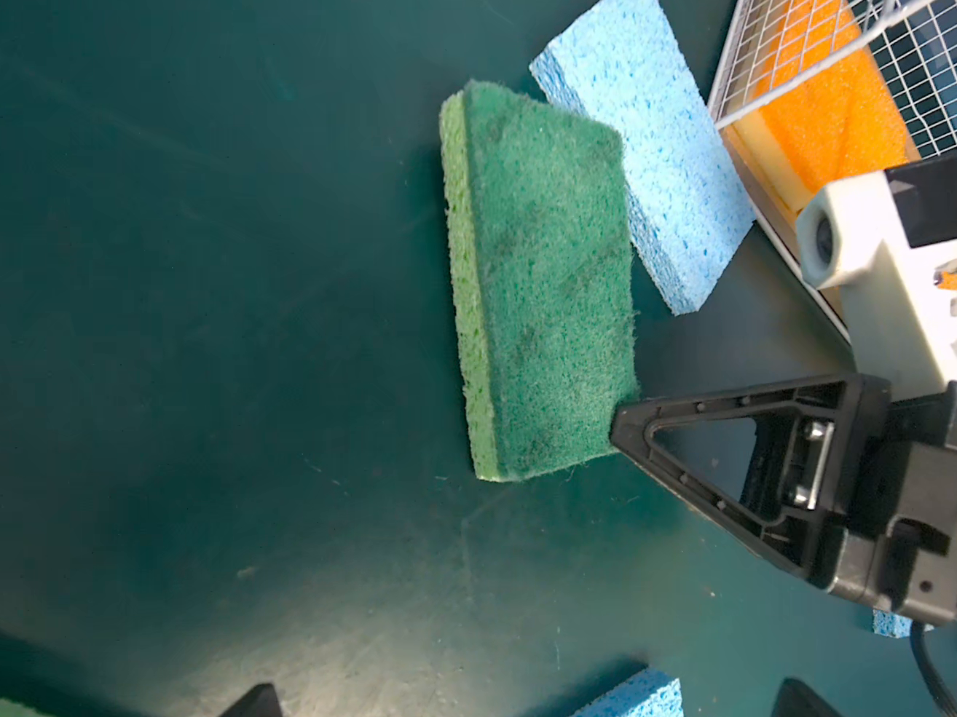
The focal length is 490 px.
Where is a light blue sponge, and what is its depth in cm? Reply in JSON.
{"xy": [646, 145], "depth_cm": 20.4}
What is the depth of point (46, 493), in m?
0.110
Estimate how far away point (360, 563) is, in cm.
14.8
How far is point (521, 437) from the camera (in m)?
0.159
